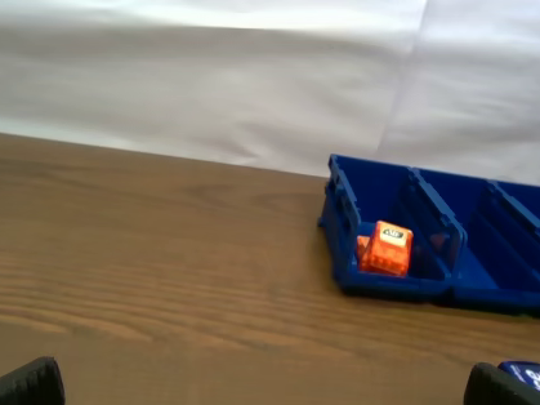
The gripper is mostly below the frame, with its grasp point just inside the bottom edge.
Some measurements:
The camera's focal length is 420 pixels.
the tray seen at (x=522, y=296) ahead of fingertips along the approach axis - 10.4 inches.
the orange candy sideways distance from gripper - Right: 4.1 inches.
TCP advance needed to reach the orange candy - 11.1 inches.
